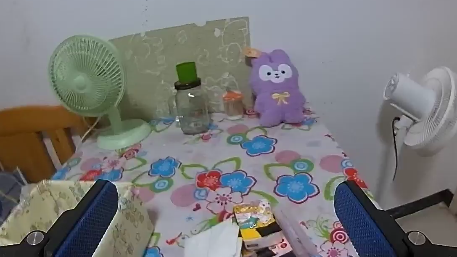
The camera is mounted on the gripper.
The real-world width of the purple plush at (273, 80) is close to 12.3 cm.
Checking the purple plush at (273, 80) against the white cloth at (212, 251), the farther from the camera turns out to be the purple plush.
Looking through the camera, the wooden headboard at (7, 139) is about 84.4 cm away.
